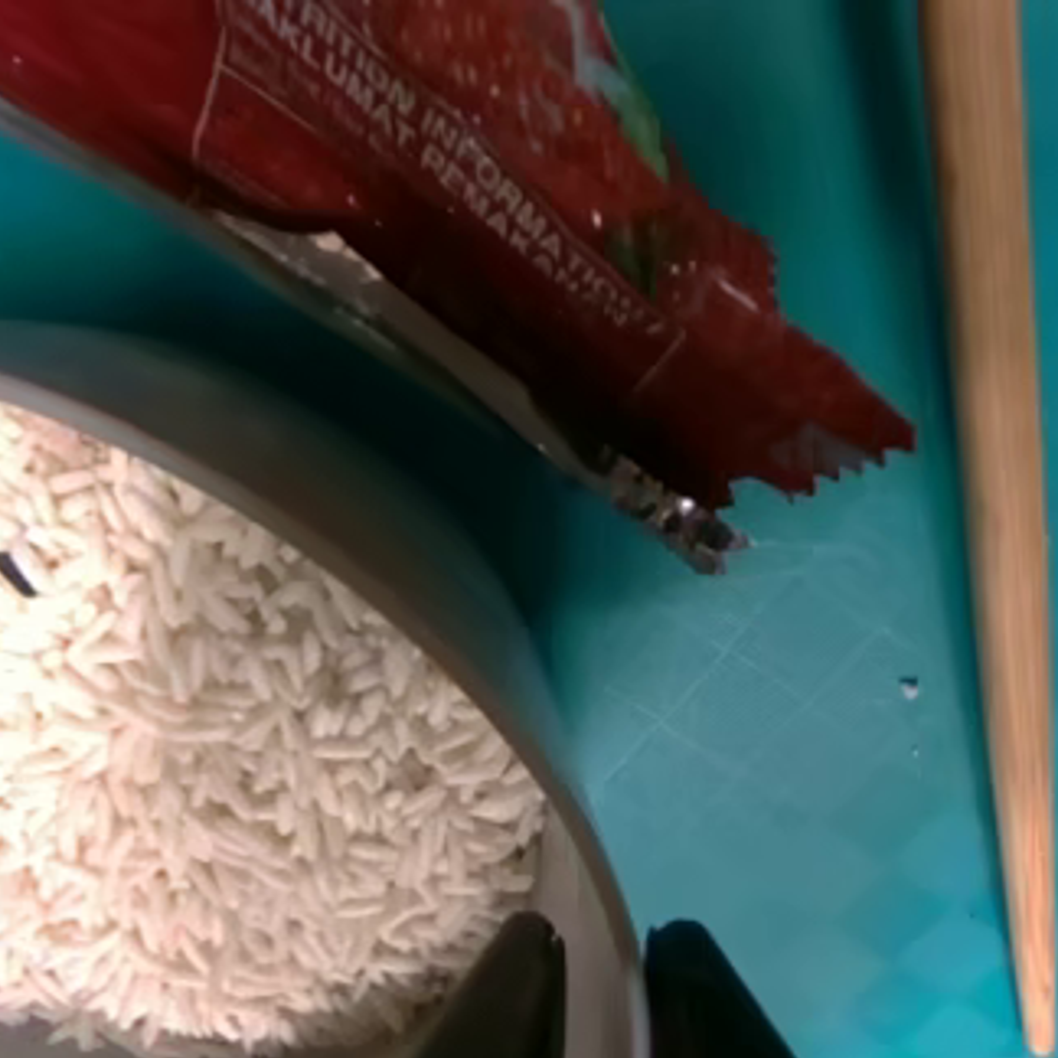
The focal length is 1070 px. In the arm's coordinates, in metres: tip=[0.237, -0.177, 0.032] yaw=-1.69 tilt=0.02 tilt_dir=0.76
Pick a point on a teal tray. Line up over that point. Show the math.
Teal tray: pixel (788, 785)
Spot straight below the gripper: (607, 733)
Error right in the picture ≈ 0.023 m
Error up in the picture ≈ -0.007 m
Picture right, in the arm's axes = (cos(yaw), sin(yaw)) = (cos(-1.69), sin(-1.69)) = (-0.119, -0.993)
Picture up, in the arm's axes = (-sin(yaw), cos(yaw)) = (0.993, -0.119)
Move = error right * picture right + error up * picture up = 0.023 * (-0.119, -0.993) + (-0.007) * (0.993, -0.119) = (-0.010, -0.022) m
Goal = tip + move = (0.237, -0.177) + (-0.010, -0.022) = (0.227, -0.199) m
Distance to move = sqrt((-0.010)^2 + (-0.022)^2) = 0.024 m
Lined up already (within 0.02 m)? 0.024 >= 0.02, so no
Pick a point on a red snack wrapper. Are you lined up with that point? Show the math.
Red snack wrapper: pixel (432, 128)
Spot straight below the gripper: (607, 733)
Error right in the picture ≈ -0.012 m
Error up in the picture ≈ 0.069 m
Picture right, in the arm's axes = (cos(yaw), sin(yaw)) = (cos(-1.69), sin(-1.69)) = (-0.119, -0.993)
Picture up, in the arm's axes = (-sin(yaw), cos(yaw)) = (0.993, -0.119)
Move = error right * picture right + error up * picture up = -0.012 * (-0.119, -0.993) + 0.069 * (0.993, -0.119) = (0.070, 0.004) m
Goal = tip + move = (0.237, -0.177) + (0.070, 0.004) = (0.307, -0.173) m
Distance to move = sqrt(0.070^2 + 0.004^2) = 0.070 m
Lined up (within 0.02 m)? 0.070 >= 0.02, so no
